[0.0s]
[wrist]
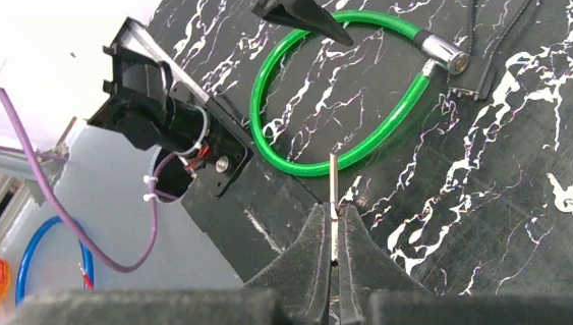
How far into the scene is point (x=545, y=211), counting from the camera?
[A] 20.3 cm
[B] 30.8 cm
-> [B] 30.8 cm
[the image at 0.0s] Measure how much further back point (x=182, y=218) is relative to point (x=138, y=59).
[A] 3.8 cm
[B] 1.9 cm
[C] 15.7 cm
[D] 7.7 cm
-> [D] 7.7 cm
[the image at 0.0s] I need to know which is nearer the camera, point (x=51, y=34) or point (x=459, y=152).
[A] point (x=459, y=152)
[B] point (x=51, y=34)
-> [A] point (x=459, y=152)
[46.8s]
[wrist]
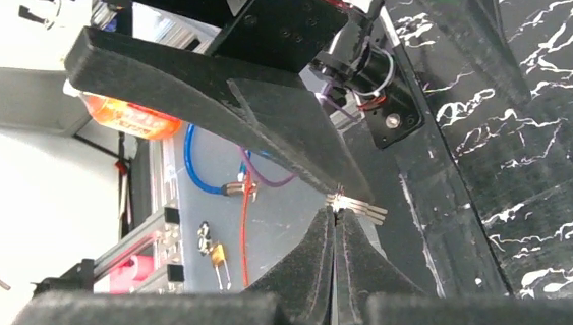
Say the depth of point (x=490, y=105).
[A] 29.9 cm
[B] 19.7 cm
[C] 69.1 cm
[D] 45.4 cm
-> [D] 45.4 cm
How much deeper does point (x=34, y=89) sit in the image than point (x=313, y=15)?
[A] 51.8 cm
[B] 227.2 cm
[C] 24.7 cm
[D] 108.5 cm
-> [B] 227.2 cm
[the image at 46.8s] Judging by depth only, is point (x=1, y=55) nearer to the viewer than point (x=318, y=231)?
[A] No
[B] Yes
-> [A] No
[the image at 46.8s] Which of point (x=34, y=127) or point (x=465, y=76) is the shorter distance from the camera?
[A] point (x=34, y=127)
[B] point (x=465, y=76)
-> [B] point (x=465, y=76)
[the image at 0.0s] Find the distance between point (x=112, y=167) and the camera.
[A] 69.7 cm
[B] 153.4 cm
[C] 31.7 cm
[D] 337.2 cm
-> [A] 69.7 cm
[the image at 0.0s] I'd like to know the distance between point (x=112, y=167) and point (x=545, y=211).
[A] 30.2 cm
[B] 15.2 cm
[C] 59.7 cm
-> [C] 59.7 cm
